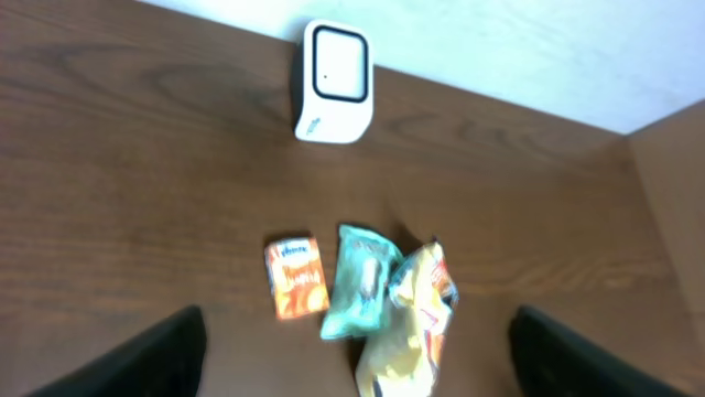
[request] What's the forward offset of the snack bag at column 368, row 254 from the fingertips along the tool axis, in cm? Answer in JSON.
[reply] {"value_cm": 25.5}
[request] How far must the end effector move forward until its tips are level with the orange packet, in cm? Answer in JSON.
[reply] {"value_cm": 22.7}
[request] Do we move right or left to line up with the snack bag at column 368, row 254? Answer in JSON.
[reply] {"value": "right"}
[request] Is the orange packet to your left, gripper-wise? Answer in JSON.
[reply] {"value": true}
